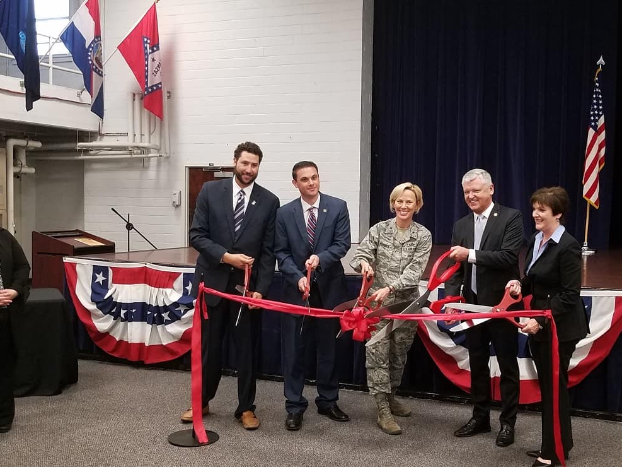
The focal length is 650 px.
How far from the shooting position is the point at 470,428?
342cm

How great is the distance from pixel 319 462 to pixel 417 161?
510 cm

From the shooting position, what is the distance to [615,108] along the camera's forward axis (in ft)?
24.1

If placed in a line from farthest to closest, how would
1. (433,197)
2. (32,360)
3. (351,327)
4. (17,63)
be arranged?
(433,197), (17,63), (32,360), (351,327)

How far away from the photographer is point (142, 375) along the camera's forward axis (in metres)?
4.65

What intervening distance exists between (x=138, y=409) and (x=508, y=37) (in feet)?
18.5

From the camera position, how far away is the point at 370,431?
11.4 ft

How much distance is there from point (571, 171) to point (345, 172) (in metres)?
2.47

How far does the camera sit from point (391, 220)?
11.6 ft

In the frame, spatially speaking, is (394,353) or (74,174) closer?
(394,353)

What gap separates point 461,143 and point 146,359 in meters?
4.38

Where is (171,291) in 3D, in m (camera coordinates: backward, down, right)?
(-4.76, 0.43, -1.02)

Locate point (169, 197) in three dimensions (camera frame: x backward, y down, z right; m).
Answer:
(-8.14, -0.45, -1.77)

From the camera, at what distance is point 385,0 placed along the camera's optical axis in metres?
7.59

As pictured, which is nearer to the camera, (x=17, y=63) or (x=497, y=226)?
(x=497, y=226)

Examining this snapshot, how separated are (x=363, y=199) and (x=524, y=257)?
2073 mm

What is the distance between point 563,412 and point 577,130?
493 cm

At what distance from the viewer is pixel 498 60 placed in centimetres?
728

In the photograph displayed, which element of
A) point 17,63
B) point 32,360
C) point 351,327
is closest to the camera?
point 351,327

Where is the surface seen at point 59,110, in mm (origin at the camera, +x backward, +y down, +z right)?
(-7766, -1465, -3005)

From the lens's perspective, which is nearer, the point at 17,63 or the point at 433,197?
the point at 17,63

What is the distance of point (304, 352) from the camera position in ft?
11.7

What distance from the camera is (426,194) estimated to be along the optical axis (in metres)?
7.65
